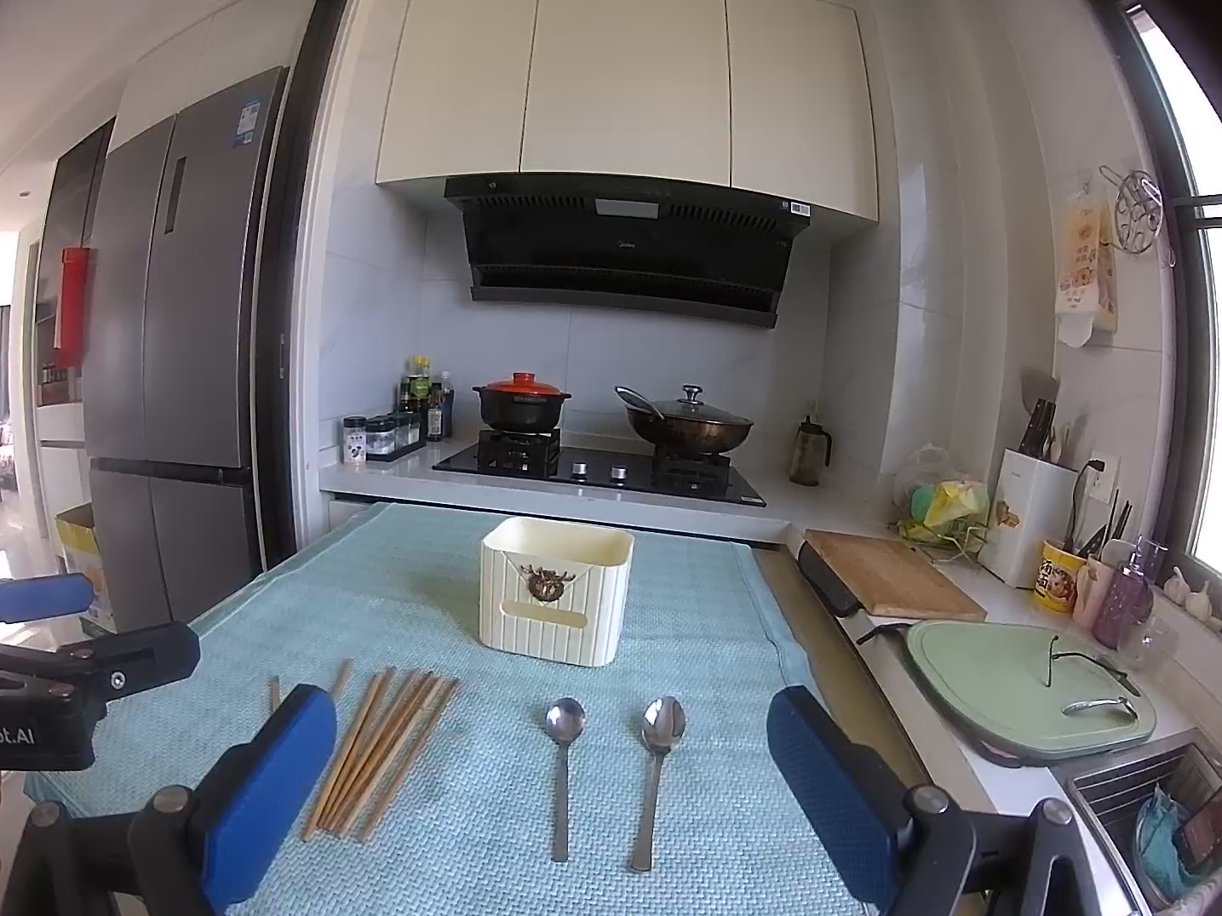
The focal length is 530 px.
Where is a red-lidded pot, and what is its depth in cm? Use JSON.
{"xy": [526, 405], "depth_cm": 124.2}
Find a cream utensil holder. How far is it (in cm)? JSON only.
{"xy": [555, 582], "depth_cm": 55.0}
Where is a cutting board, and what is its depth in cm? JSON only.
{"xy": [886, 575], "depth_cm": 67.2}
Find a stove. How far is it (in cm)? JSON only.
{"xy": [503, 452], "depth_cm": 128.2}
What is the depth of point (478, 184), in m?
1.054
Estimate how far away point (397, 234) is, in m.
1.260
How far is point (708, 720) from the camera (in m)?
0.491
